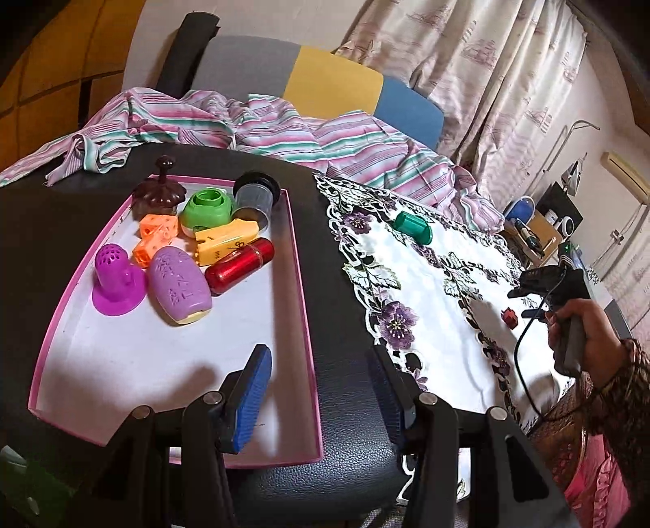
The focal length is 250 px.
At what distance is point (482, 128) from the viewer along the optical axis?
1006 millimetres

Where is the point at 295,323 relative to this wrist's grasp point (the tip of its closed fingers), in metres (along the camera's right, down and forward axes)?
(-0.019, -0.004, 0.061)

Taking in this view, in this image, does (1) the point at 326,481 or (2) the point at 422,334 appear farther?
(2) the point at 422,334

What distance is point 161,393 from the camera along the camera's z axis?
0.128 m

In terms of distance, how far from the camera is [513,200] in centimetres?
150.4

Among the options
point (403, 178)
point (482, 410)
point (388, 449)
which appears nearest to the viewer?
point (388, 449)

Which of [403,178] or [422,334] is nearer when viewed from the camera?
[422,334]

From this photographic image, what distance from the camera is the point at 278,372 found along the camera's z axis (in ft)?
0.561

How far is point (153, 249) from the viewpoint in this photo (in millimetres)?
184

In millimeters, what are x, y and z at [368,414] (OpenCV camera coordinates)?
(38, 101, 172)

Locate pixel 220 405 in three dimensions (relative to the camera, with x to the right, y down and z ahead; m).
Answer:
(-0.033, 0.041, 0.072)

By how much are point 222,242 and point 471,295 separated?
38.8 cm

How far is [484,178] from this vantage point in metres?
1.162

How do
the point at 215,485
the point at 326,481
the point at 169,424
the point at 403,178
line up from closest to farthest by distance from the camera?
the point at 215,485 → the point at 169,424 → the point at 326,481 → the point at 403,178

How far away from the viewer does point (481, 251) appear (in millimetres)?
577

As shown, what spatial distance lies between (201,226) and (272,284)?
91mm

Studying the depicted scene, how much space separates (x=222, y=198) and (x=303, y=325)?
0.156 m

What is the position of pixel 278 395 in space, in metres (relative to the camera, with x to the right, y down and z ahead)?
(-0.029, 0.077, 0.159)

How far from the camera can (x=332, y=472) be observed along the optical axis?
13.3 cm

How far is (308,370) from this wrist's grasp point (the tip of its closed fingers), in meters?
0.031

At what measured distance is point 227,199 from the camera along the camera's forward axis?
0.793 feet

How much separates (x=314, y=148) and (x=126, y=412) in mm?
715

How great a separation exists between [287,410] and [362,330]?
0.107 m

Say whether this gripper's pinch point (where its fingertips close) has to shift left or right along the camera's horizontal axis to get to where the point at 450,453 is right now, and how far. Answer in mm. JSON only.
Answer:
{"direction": "right", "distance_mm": 35}

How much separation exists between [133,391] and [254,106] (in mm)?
837

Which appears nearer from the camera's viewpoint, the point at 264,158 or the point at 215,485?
the point at 215,485

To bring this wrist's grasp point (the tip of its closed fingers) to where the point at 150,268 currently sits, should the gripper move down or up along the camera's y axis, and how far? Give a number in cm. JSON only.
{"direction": "up", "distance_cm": 4.7}
